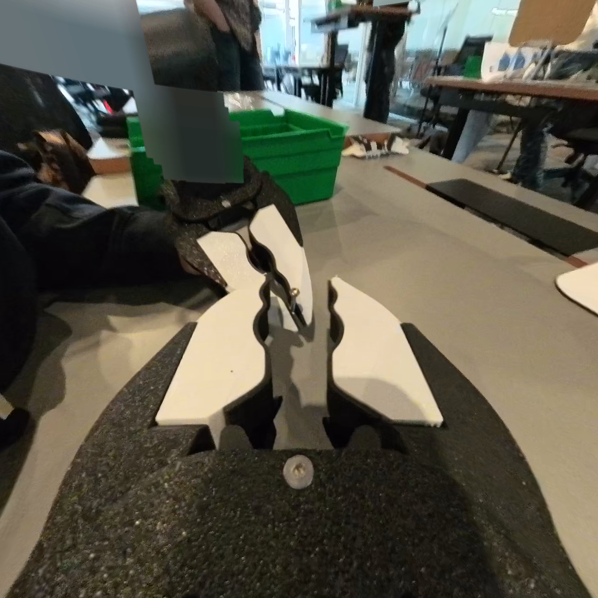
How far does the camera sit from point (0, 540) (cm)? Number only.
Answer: 12.6
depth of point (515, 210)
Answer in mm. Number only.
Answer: 401
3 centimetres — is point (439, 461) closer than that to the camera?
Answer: no
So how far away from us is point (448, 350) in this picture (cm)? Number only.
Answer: 20.8
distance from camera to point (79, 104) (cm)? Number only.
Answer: 330.9
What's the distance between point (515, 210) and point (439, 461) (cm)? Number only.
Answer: 50.2
